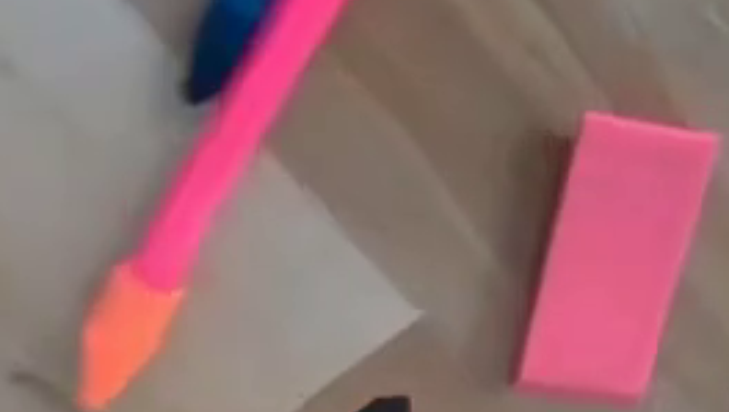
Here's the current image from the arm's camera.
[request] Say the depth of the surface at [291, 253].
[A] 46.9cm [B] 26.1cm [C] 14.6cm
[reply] [C] 14.6cm
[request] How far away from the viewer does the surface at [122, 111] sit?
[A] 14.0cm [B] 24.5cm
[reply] [A] 14.0cm
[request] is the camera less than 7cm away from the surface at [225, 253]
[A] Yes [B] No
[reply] [B] No
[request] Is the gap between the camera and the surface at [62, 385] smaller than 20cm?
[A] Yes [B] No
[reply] [A] Yes
